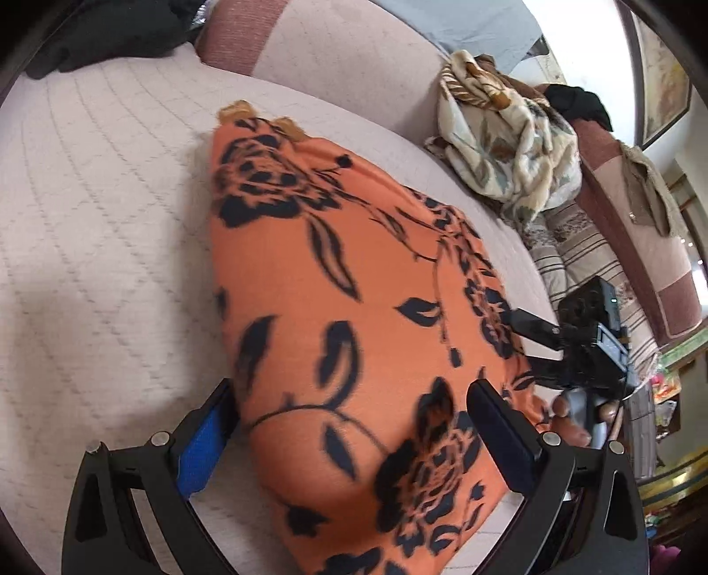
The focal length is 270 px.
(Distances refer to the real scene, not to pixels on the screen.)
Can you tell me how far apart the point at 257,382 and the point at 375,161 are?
32.2cm

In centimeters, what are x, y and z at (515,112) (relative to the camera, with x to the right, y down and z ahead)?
(29.5, -35.1, 34.3)

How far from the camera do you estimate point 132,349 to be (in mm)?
90

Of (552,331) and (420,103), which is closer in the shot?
(552,331)

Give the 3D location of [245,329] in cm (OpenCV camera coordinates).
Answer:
(-3.7, 0.9, 8.8)

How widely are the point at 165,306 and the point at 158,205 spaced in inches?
2.68

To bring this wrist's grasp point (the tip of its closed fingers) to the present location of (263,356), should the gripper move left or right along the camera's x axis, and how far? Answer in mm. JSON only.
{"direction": "left", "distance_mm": 29}

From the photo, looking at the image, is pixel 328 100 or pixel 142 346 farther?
pixel 328 100

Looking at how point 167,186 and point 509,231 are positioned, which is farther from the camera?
point 509,231

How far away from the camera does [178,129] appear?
0.526 ft

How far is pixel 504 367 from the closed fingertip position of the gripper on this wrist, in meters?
0.113

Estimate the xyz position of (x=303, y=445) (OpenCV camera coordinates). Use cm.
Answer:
(-1.5, 4.3, 7.6)

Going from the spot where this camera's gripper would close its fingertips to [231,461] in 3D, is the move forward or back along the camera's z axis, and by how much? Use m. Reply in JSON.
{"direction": "back", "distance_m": 0.033}

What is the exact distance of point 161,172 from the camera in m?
0.137

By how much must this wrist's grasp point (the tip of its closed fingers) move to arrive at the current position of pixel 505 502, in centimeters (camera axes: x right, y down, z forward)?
(15.1, 16.1, 5.7)

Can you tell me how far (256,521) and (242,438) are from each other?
0.041 m

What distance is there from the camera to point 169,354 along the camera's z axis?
0.101 m

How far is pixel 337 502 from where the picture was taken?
0.072 m

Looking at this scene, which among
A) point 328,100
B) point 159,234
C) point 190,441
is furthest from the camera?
point 328,100

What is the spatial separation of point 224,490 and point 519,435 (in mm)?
117

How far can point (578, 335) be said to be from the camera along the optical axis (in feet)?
0.544

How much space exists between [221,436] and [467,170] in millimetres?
552

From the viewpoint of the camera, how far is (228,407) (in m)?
0.096

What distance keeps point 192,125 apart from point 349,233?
19.3cm

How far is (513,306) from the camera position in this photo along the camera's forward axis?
0.376m

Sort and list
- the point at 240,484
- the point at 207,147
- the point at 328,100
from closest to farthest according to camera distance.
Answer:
the point at 240,484, the point at 207,147, the point at 328,100

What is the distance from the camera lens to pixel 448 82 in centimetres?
35.8
